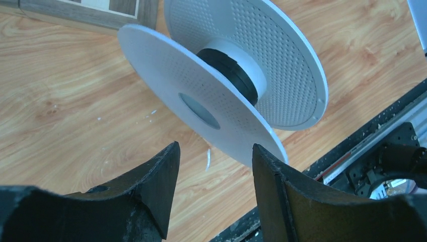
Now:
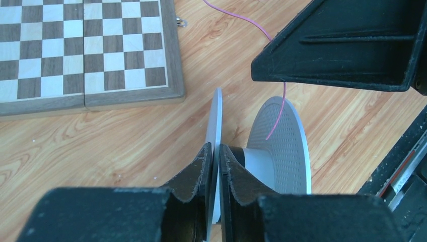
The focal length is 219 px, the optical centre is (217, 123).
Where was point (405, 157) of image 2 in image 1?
[342, 156]
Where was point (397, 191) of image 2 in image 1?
[325, 183]
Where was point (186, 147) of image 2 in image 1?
[142, 95]
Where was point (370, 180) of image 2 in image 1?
[308, 169]
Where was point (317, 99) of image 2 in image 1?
hidden
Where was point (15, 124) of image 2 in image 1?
out of view
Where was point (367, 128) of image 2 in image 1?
[322, 123]
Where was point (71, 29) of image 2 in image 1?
out of view
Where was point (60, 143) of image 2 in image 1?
out of view
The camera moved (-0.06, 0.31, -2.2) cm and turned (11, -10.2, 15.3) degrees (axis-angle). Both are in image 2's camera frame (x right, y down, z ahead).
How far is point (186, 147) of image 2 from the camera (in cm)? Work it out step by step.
In image 1: (142, 95)
Lens distortion: small
With the camera's turn undone = (142, 95) rotated by (-11, 10.2, -15.3) degrees = (184, 152)
Shift in y = 152 − 147 = 5 px, too small to triangulate
Depth by eye ≈ 33.6 cm
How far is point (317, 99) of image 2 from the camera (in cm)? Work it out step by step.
In image 1: hidden, so can't triangulate
Depth by eye ≈ 38.1 cm
